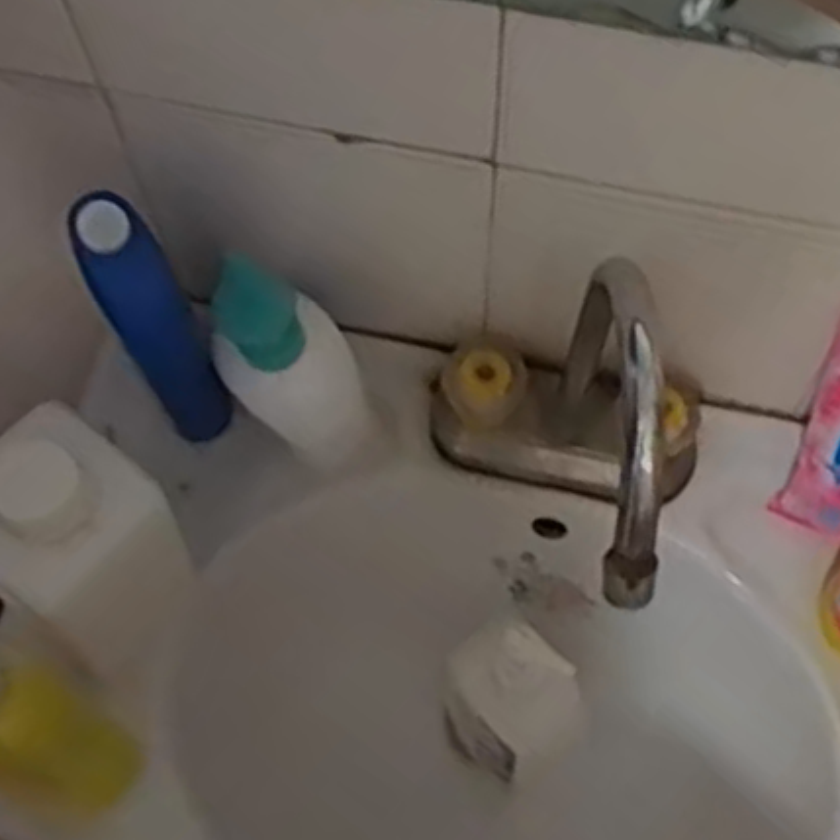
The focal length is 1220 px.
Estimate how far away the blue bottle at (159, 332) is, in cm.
68.9
